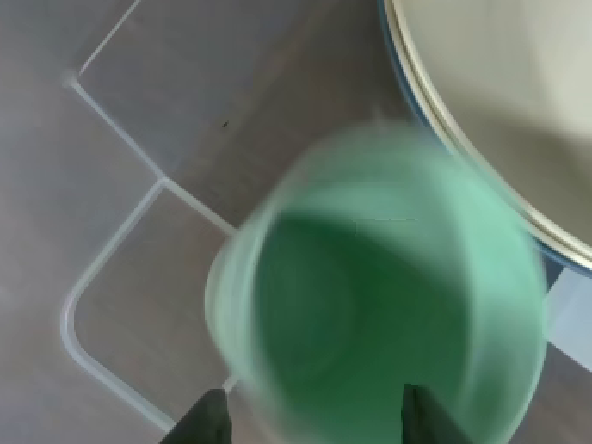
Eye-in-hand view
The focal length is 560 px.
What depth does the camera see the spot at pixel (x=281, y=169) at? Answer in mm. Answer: 223
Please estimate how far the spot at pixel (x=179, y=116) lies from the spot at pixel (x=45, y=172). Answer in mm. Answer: 58
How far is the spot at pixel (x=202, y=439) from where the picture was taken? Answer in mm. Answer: 75
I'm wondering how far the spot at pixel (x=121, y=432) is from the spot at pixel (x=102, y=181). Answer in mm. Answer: 98
